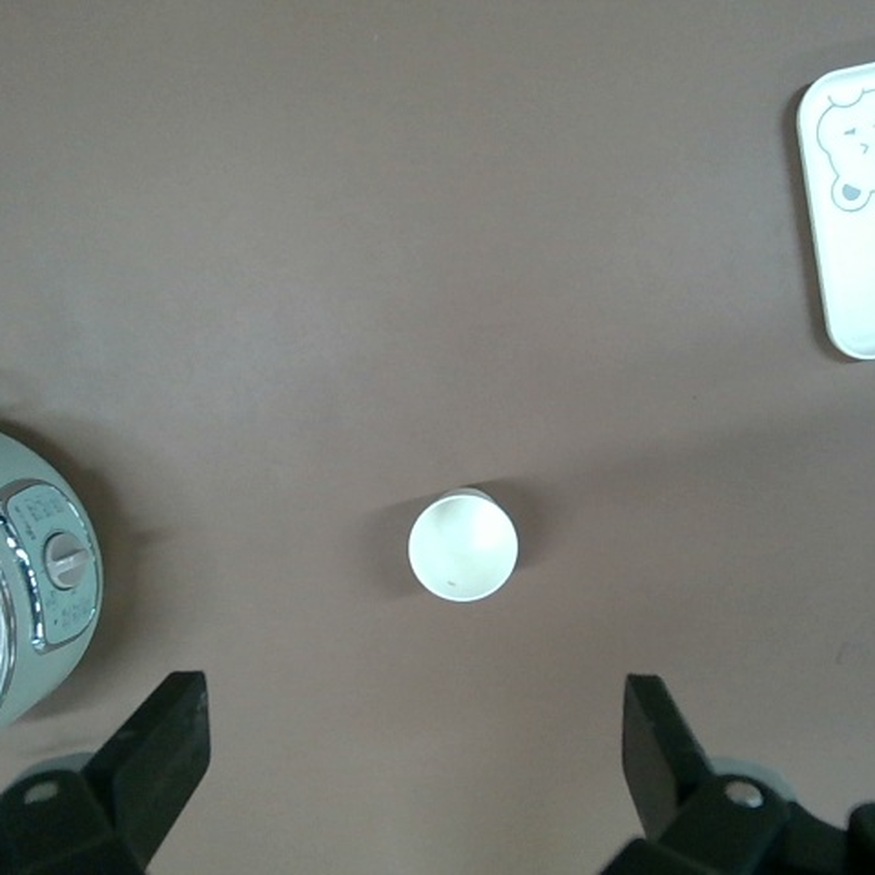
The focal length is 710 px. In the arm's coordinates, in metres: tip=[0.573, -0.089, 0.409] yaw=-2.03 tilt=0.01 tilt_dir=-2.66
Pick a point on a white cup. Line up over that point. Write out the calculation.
White cup: at (463, 538)
Where the gripper would land: (444, 474)
Offset right in the picture ≈ 0.015 m
Offset up in the picture ≈ -0.037 m
Picture right, in the arm's axes = (cos(yaw), sin(yaw)) = (cos(-2.03), sin(-2.03)) = (-0.443, -0.896)
Picture up, in the arm's axes = (-sin(yaw), cos(yaw)) = (0.896, -0.443)
Move = offset right × picture right + offset up × picture up = 0.015 × (-0.443, -0.896) + (-0.037) × (0.896, -0.443) = (-0.040, 0.003) m
New position = tip + move = (0.573, -0.089) + (-0.040, 0.003) = (0.533, -0.086) m
Distance to move = √((-0.040)² + 0.003²) = 0.040 m
Lined up before moving (within 0.02 m)? 0.040 ≥ 0.02, so no
